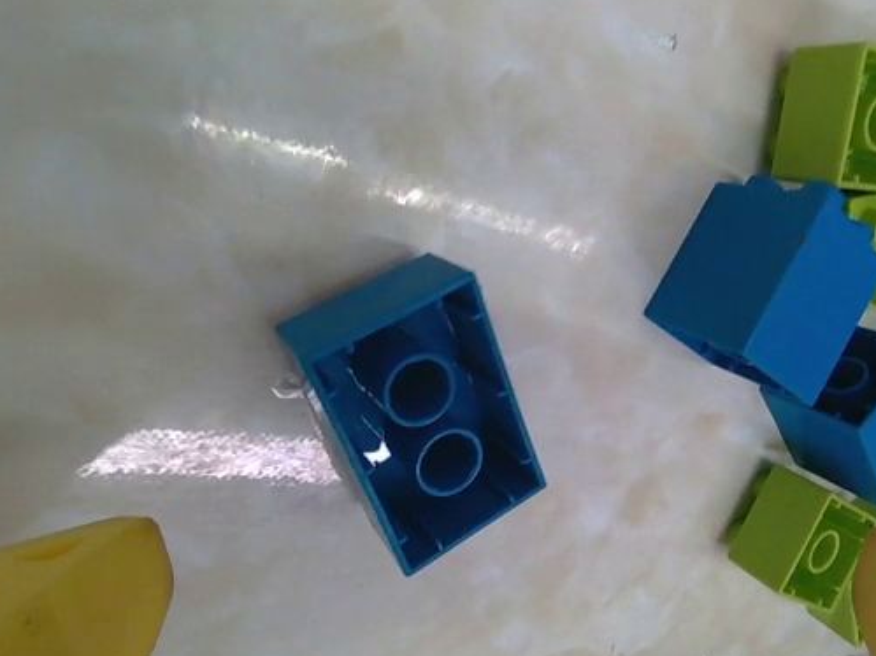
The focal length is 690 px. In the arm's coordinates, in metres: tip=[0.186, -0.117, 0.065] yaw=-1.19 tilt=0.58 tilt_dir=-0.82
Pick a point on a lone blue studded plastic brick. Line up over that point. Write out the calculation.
Lone blue studded plastic brick: pixel (413, 411)
Spot straight below the gripper: (397, 443)
Gap right in the image ≈ 0.002 m
Gap up in the image ≈ 0.008 m
Image right, in the arm's axes = (cos(yaw), sin(yaw)) = (cos(-1.19), sin(-1.19)) = (0.372, -0.928)
Image up, in the arm's axes = (-sin(yaw), cos(yaw)) = (0.928, 0.372)
Move = gap right * image right + gap up * image up = 0.002 * (0.372, -0.928) + 0.008 * (0.928, 0.372) = (0.008, 0.001) m
Goal = tip + move = (0.186, -0.117) + (0.008, 0.001) = (0.194, -0.116) m
Distance to move = sqrt(0.008^2 + 0.001^2) = 0.008 m
Already lined up (within 0.02 m)? 0.008 < 0.02, so yes
